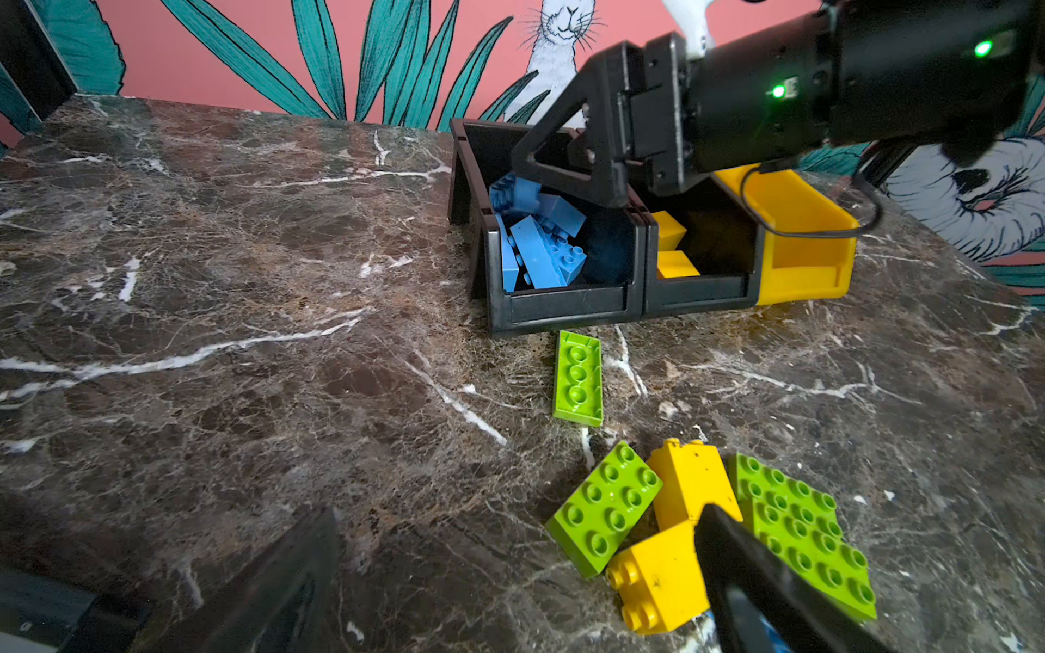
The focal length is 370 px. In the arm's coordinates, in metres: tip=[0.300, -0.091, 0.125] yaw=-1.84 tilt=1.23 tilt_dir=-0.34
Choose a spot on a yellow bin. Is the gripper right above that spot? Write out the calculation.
Yellow bin: pixel (822, 273)
Where the gripper would land: (461, 601)
Error right in the picture ≈ 0.315 m
Error up in the picture ≈ 0.232 m
Picture right, in the arm's axes = (cos(yaw), sin(yaw)) = (cos(-1.84), sin(-1.84)) = (-0.266, -0.964)
Picture up, in the arm's axes = (-sin(yaw), cos(yaw)) = (0.964, -0.266)
Move = error right · picture right + error up · picture up = 0.315 · (-0.266, -0.964) + 0.232 · (0.964, -0.266) = (0.140, -0.365) m
Goal = tip + move = (0.300, -0.091) + (0.140, -0.365) = (0.440, -0.456) m
Length of the move = √(0.140² + (-0.365)²) = 0.391 m
Lined up (within 0.02 m)? 0.391 ≥ 0.02, so no
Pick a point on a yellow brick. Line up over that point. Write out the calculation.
Yellow brick: pixel (672, 229)
Where the gripper would land: (461, 601)
Error right in the picture ≈ 0.177 m
Error up in the picture ≈ 0.270 m
Picture right, in the arm's axes = (cos(yaw), sin(yaw)) = (cos(-1.84), sin(-1.84)) = (-0.266, -0.964)
Picture up, in the arm's axes = (-sin(yaw), cos(yaw)) = (0.964, -0.266)
Move = error right · picture right + error up · picture up = 0.177 · (-0.266, -0.964) + 0.270 · (0.964, -0.266) = (0.213, -0.242) m
Goal = tip + move = (0.300, -0.091) + (0.213, -0.242) = (0.513, -0.333) m
Length of the move = √(0.213² + (-0.242)²) = 0.322 m
Lined up before moving (within 0.02 m)? 0.322 ≥ 0.02, so no
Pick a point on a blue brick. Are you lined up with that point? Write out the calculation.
Blue brick: pixel (560, 211)
Where the gripper would land: (461, 601)
Error right in the picture ≈ 0.056 m
Error up in the picture ≈ 0.237 m
Picture right, in the arm's axes = (cos(yaw), sin(yaw)) = (cos(-1.84), sin(-1.84)) = (-0.266, -0.964)
Picture up, in the arm's axes = (-sin(yaw), cos(yaw)) = (0.964, -0.266)
Move = error right · picture right + error up · picture up = 0.056 · (-0.266, -0.964) + 0.237 · (0.964, -0.266) = (0.214, -0.117) m
Goal = tip + move = (0.300, -0.091) + (0.214, -0.117) = (0.514, -0.208) m
Length of the move = √(0.214² + (-0.117)²) = 0.244 m
Lined up (within 0.02 m)? 0.244 ≥ 0.02, so no
